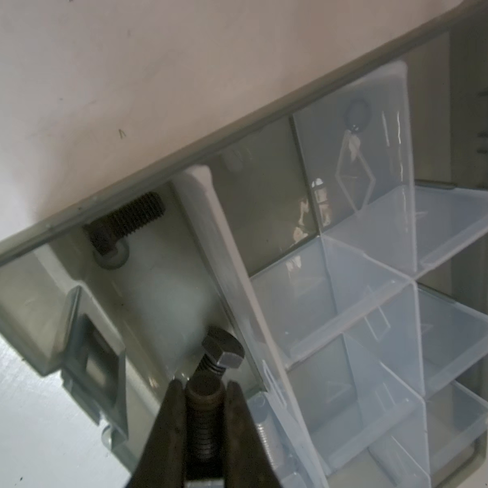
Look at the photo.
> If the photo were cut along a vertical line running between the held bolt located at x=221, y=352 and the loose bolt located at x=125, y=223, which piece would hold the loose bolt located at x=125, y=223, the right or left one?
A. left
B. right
A.
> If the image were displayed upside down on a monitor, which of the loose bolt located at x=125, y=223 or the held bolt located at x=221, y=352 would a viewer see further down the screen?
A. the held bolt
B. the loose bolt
B.
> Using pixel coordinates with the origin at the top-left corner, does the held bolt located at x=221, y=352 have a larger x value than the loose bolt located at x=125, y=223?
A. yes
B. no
A.
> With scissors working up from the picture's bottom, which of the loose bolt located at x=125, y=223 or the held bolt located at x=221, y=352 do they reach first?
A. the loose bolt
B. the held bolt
B.
